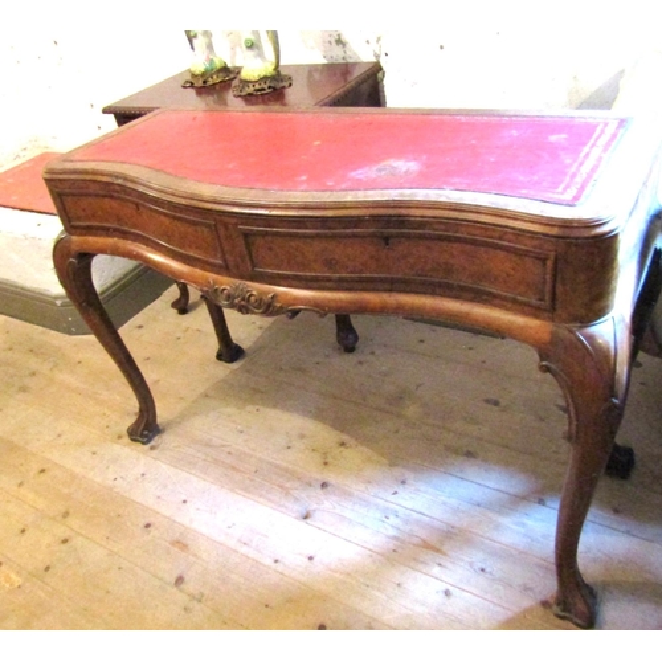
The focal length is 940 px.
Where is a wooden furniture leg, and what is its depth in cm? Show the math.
Location: (587, 442)
Edge pixels: (571, 620), (595, 326)
Span in the image = √((595 - 571)² + (620 - 326)²) = 295 px
Physical span ≈ 47.4 cm
Distance from the camera = focal length · physical span / span in the image = 940 · 47.4 / 295 = 151.0 cm
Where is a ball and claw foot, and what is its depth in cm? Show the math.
Location: (577, 607)
Edge pixels: (562, 618), (596, 593)
Span in the image = √((596 - 562)² + (618 - 593)²) = 42 px
Physical span ≈ 8.2 cm
Distance from the camera = focal length · physical span / span in the image = 940 · 8.2 / 42 = 183.5 cm
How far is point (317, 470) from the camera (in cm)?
226.5
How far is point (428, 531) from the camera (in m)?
2.07
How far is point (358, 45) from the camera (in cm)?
251.4
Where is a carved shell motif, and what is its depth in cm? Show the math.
Location: (246, 299)
Edge pixels: (209, 291), (286, 310)
Span in the image = √((286 - 209)² + (310 - 291)²) = 79 px
Physical span ≈ 14.7 cm
Distance from the camera = focal length · physical span / span in the image = 940 · 14.7 / 79 = 174.9 cm
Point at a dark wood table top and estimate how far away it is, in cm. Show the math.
Location: (223, 97)
Edge pixels: (103, 110), (376, 78)
Span in the image = √((376 - 103)² + (110 - 78)²) = 275 px
Physical span ≈ 71.8 cm
Distance from the camera = focal length · physical span / span in the image = 940 · 71.8 / 275 = 245.4 cm
